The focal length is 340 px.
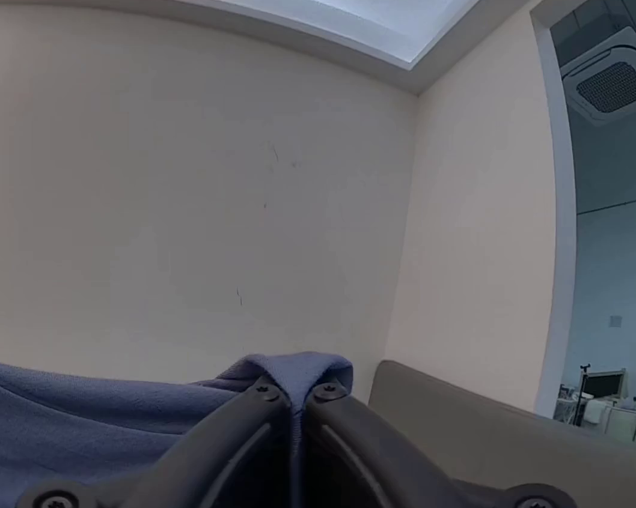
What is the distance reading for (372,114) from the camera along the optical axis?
5.263ft

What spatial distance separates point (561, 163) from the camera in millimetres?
834

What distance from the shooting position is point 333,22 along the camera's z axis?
1477 millimetres

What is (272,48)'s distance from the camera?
4.844ft

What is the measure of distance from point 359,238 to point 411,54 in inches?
41.58

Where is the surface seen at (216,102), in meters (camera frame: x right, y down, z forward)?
(-0.455, -0.677, 1.382)

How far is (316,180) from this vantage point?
149.1 centimetres

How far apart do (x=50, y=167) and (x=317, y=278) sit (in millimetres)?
1283

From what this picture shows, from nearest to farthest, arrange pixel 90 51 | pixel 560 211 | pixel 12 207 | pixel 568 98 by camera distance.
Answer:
pixel 560 211
pixel 12 207
pixel 90 51
pixel 568 98

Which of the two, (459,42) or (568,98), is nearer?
(459,42)

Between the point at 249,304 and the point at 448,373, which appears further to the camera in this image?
the point at 249,304

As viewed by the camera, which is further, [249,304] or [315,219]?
[315,219]

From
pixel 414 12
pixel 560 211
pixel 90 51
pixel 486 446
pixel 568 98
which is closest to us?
pixel 486 446

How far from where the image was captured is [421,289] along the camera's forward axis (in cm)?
137.2

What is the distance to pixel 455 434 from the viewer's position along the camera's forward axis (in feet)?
2.84

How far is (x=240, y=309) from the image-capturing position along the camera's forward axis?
135.4 centimetres

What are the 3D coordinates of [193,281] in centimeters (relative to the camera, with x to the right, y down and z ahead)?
(-49.7, 11.5, 131.0)

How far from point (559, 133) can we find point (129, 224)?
5.223ft

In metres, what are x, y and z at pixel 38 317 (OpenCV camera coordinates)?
(-1.159, 0.294, 1.095)

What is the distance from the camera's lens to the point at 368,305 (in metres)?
1.51

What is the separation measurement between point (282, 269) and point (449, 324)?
69.7 centimetres

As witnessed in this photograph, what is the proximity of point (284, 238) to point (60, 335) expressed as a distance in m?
1.05

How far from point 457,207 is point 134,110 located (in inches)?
55.94
